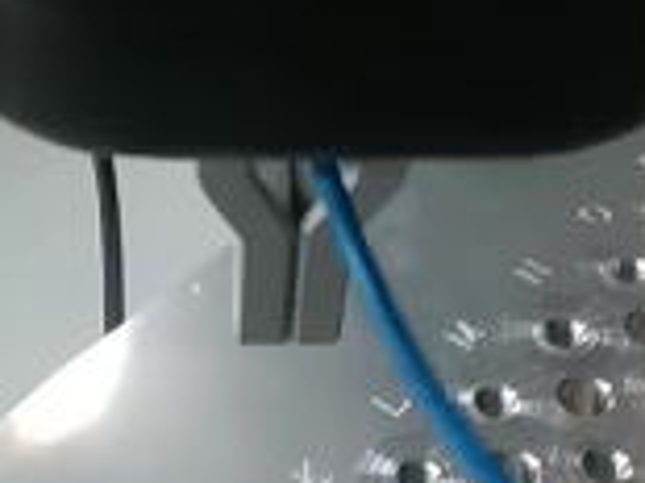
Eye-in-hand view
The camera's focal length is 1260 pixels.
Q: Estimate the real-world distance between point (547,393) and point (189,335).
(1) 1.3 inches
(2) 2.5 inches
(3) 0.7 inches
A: 2
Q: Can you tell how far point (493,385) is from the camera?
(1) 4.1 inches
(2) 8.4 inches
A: 2
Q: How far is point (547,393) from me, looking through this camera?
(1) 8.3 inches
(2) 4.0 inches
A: 1
